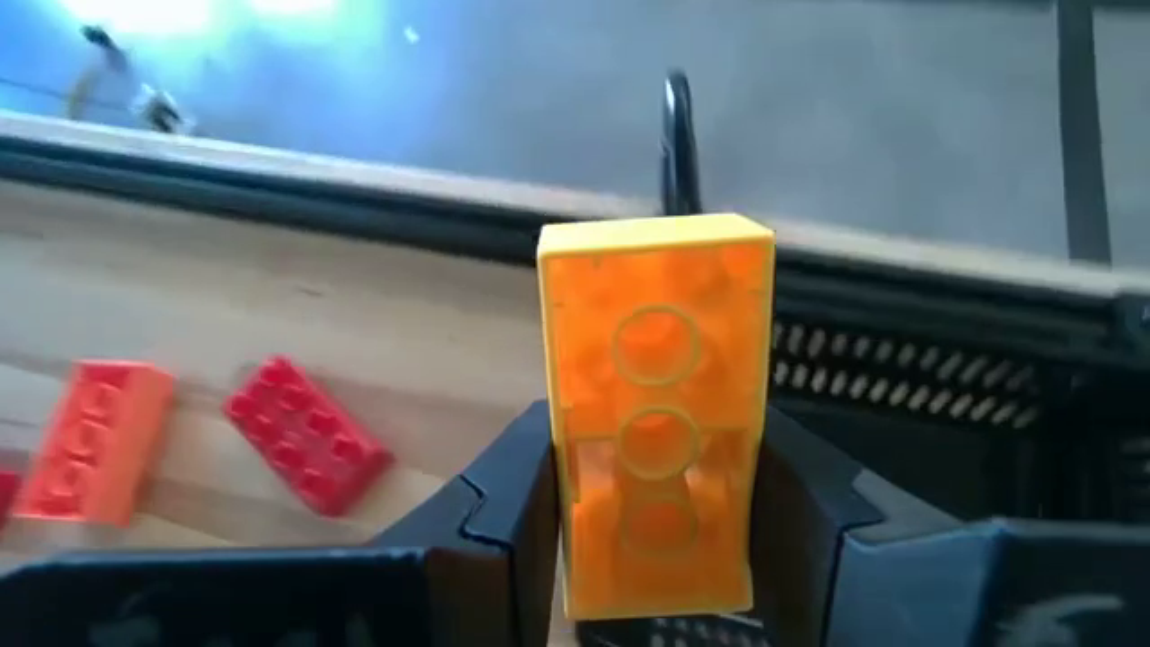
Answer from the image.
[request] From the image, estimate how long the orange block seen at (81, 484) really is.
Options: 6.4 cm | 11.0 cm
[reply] 6.4 cm
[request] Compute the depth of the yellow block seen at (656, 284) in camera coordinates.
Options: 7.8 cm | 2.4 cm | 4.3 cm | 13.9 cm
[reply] 7.8 cm
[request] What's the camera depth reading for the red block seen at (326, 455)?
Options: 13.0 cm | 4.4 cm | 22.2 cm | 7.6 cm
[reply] 22.2 cm
